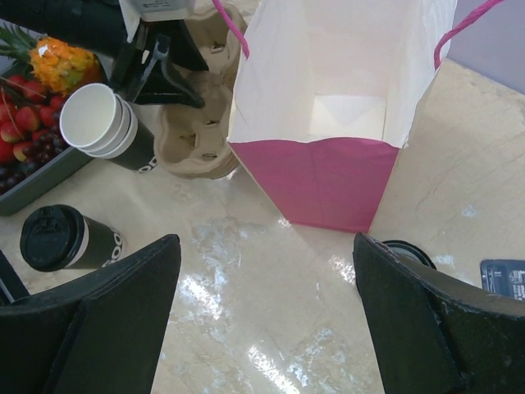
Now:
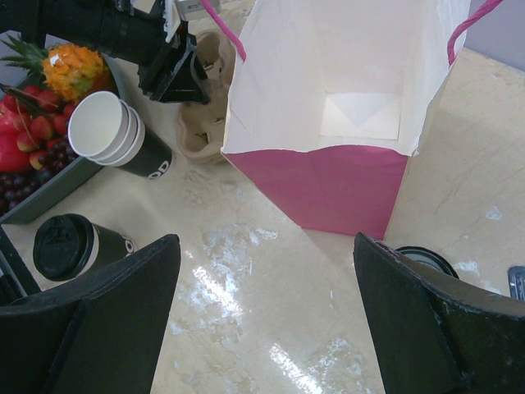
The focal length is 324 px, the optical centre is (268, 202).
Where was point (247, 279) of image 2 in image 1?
[236, 272]
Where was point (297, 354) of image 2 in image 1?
[284, 343]
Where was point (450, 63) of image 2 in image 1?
[436, 68]
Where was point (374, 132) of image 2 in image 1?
[360, 133]
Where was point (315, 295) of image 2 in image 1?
[302, 286]
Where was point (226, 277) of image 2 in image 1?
[215, 269]
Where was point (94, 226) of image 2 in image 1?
[84, 217]
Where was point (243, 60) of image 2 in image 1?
[246, 57]
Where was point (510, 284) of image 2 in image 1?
[482, 276]
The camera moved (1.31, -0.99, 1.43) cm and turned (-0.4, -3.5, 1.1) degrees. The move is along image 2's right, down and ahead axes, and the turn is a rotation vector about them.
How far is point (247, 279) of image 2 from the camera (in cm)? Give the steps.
In image 1: (236, 272)
Lens distortion: small
Without the rotation = (236, 272) rotated by (0.4, 3.5, -1.1) degrees = (257, 270)
Shift in x = 257 - 247 = 10 px
Pixels from centre = 257 - 268 = -11 px
Depth = (focal length × move right - pixels from centre × move ahead) / shift = (324 × 1.31 - (-11) × 1.43) / 10 = (424.44 - (-15.73)) / 10 = 440.17 / 10 = 44.0 cm
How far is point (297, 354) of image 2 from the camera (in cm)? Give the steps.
In image 1: (284, 343)
Lens distortion: small
Without the rotation = (284, 343) rotated by (0.4, 3.5, -1.1) degrees = (307, 341)
Shift in y = 341 - 354 = -13 px
Pixels from centre = 341 - 202 = 139 px
Depth = (focal length × move down - pixels from centre × move ahead) / shift = (324 × (-0.99) - 139 × 1.43) / (-13) = (-320.76 - 198.77) / (-13) = -519.53 / (-13) = 40.0 cm
